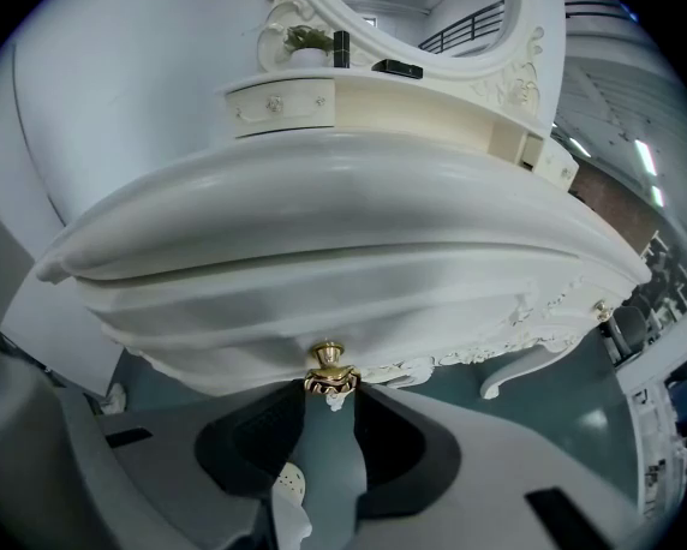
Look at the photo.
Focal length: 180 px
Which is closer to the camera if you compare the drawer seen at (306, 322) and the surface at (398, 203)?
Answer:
the surface at (398, 203)
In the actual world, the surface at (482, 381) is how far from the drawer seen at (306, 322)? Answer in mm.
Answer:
939 mm
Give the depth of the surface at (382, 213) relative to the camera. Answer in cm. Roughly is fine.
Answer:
7 cm
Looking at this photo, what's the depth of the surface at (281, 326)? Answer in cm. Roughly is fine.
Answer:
9 cm
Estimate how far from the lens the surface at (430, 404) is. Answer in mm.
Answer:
66 mm
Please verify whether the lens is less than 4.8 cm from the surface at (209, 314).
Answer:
nope
